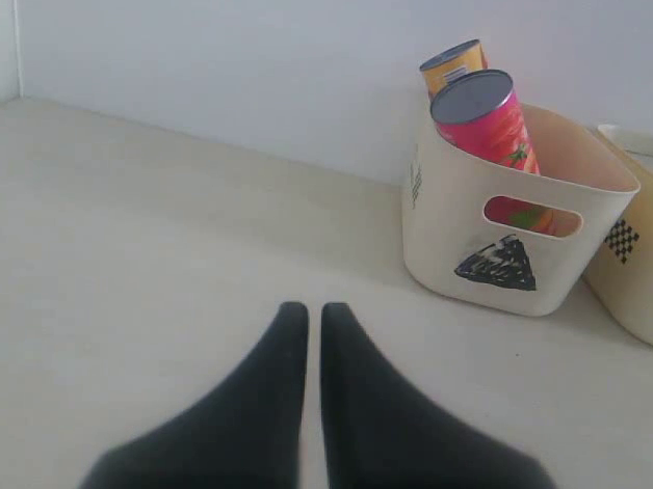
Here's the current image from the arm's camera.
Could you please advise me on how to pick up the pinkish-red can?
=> Grip it firmly around its exposed upper sides and lift it out along its tilt, clear of the bin's rim.
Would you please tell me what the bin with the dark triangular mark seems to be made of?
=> It seems to be made of smooth plastic.
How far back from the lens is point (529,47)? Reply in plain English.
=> Measured from the camera, point (529,47) is 21 in away.
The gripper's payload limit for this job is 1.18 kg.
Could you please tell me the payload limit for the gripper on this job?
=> The gripper's payload limit is 1.18 kg.
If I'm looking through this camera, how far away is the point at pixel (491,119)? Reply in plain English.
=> In this image, the depth of the point at pixel (491,119) is roughly 15 in.
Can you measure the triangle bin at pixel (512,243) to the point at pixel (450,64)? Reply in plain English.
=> The point at pixel (450,64) lies at a distance from the triangle bin at pixel (512,243) of about 6 in.
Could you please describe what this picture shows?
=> A dark two-fingered gripper is over a pale surface, with two cream-coloured bins to the right, one of them holding cans, and a plain pale wall behind.
